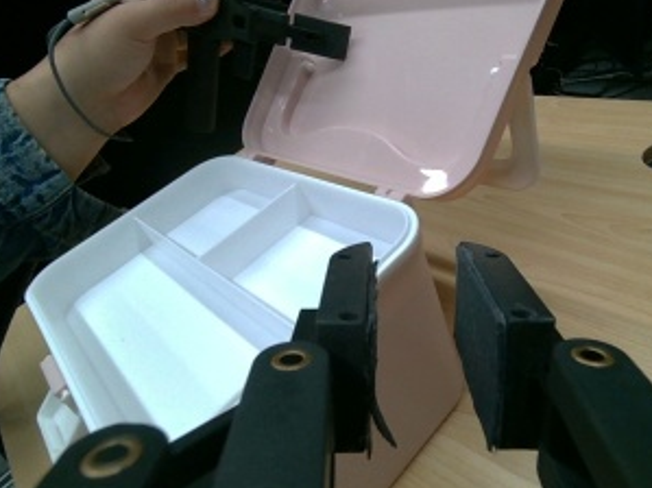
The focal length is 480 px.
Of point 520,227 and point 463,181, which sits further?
point 520,227

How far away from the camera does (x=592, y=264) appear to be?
1.026 feet

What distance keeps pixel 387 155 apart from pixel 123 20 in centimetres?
18.6

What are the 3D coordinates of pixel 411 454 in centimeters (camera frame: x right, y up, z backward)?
(4.6, -11.5, -25.4)

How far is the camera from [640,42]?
62.52 inches

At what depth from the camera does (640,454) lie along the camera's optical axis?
0.048 meters

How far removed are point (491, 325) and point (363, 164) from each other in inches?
9.16

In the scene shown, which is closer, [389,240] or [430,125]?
[389,240]

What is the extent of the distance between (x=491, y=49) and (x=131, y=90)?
245mm

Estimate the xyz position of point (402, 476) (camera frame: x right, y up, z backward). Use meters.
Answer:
(0.042, -0.129, -0.258)

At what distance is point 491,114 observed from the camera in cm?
23.0

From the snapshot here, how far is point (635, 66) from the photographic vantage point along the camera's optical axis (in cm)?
158.0

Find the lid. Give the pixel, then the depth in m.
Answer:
(406, 75), 0.291 m

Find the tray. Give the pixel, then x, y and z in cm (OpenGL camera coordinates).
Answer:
[164, 314], at (-9.1, -4.0, -27.9)

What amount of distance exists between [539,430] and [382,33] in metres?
0.295

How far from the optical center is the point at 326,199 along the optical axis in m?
0.276

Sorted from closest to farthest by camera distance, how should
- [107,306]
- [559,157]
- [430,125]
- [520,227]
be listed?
[430,125], [107,306], [520,227], [559,157]

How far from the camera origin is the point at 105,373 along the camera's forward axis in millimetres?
257

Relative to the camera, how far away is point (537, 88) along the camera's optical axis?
176.6 centimetres
